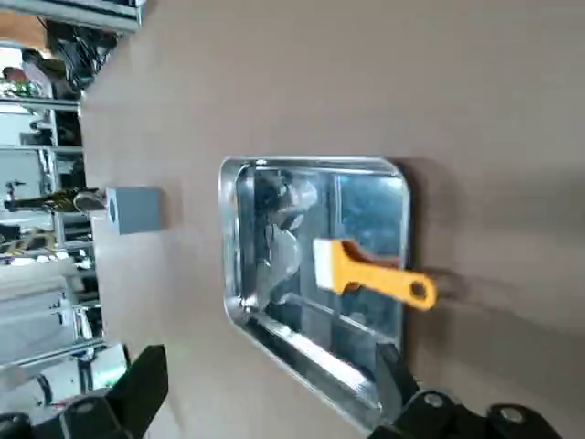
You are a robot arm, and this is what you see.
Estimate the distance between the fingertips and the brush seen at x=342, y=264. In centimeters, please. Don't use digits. fourteen centimetres
